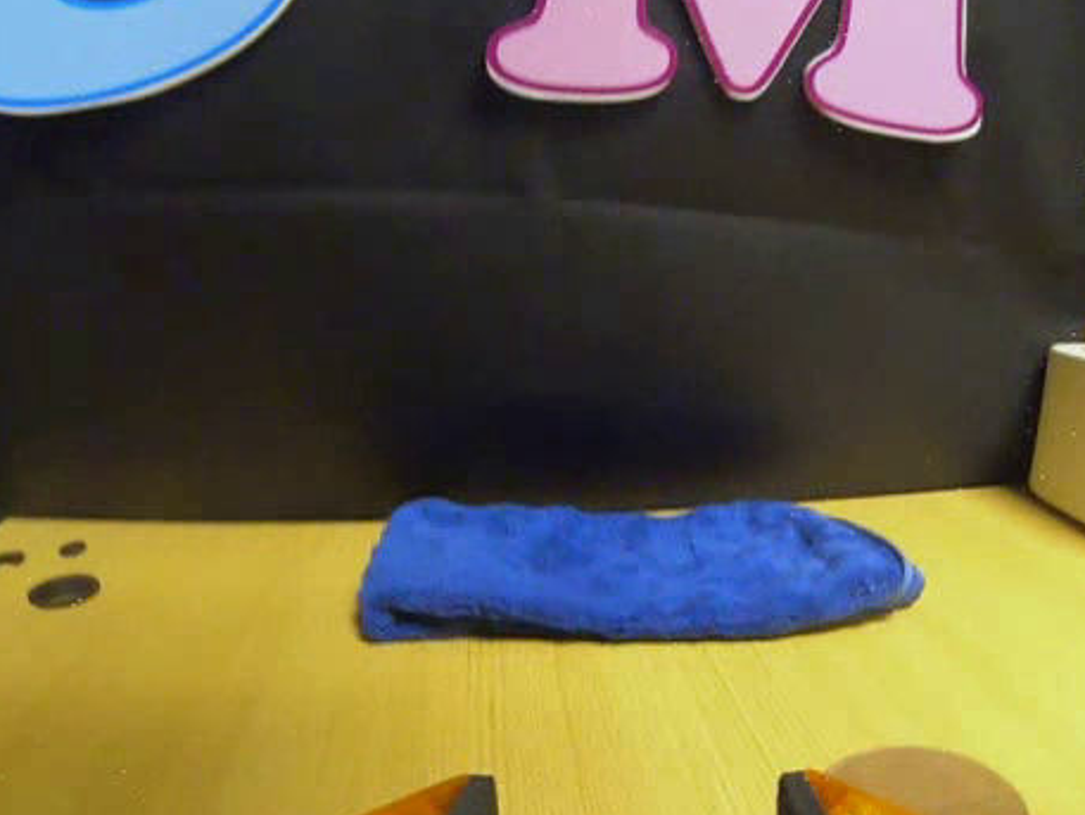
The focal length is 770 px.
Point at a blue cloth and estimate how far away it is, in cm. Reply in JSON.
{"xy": [741, 571], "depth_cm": 48.5}
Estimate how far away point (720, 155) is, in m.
0.464
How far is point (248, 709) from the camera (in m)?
0.325
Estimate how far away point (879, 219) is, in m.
0.510
